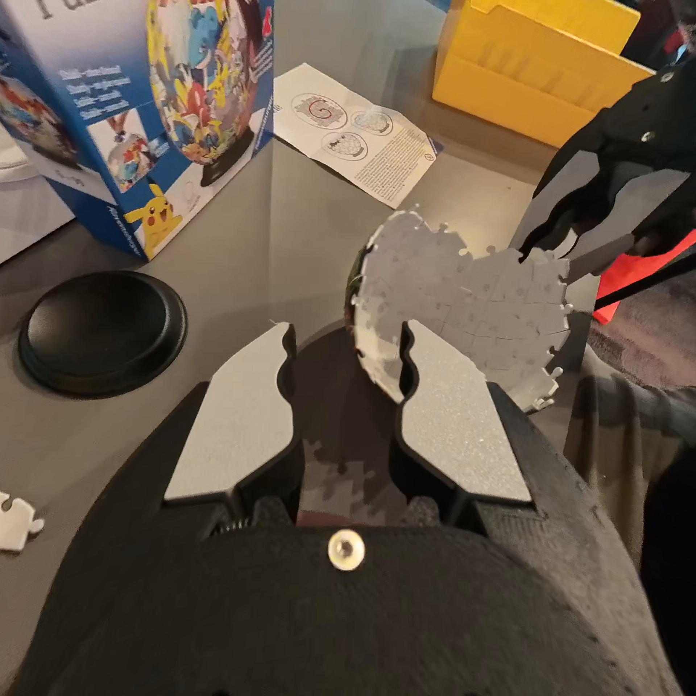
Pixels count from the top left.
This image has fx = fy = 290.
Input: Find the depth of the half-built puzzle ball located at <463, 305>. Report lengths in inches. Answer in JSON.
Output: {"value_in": 8.3}
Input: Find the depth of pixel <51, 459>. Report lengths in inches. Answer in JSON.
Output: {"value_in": 6.2}
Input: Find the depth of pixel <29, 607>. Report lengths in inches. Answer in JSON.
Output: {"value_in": 5.3}
